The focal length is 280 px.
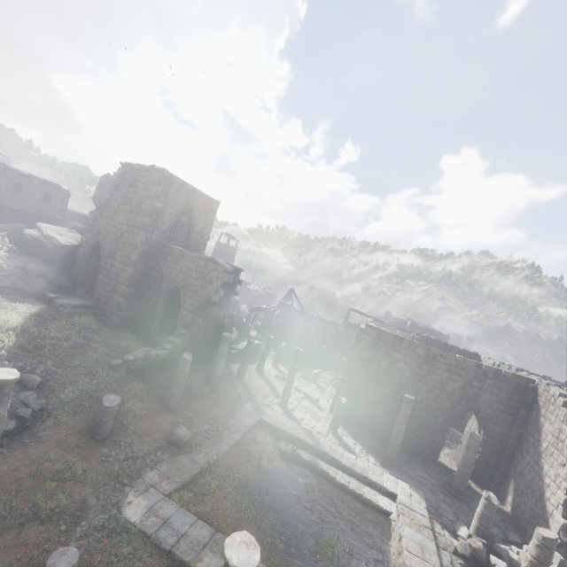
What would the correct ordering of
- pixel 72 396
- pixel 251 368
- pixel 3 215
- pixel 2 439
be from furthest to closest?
pixel 3 215
pixel 251 368
pixel 72 396
pixel 2 439

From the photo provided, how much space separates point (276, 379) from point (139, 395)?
11841 mm

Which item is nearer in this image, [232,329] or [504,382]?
[504,382]

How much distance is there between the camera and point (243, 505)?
33.4 feet

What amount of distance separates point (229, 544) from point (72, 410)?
371 inches

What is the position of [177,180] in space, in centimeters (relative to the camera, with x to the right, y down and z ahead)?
(-714, -696, 1911)

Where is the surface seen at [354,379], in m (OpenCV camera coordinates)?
(4.92, 6.63, 19.56)

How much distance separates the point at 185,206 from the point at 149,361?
11035 mm

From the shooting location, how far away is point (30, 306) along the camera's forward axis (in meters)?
15.3

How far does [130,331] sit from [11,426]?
33.6 ft

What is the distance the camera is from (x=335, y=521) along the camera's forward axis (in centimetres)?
1108

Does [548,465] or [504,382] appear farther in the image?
[504,382]

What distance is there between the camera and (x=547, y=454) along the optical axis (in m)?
13.5

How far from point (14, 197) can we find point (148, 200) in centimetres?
1535

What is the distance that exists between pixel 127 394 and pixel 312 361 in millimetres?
21075

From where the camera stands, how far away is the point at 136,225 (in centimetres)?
1841

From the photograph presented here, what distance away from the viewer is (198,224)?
2194cm

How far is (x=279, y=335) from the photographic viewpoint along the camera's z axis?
3186cm

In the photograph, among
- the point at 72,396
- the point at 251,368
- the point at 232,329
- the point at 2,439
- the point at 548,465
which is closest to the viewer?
the point at 2,439

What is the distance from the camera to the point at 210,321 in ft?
62.4

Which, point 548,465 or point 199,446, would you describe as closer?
point 199,446

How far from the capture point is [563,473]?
39.9ft

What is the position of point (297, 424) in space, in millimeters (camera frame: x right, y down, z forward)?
(783, 8061, 16172)
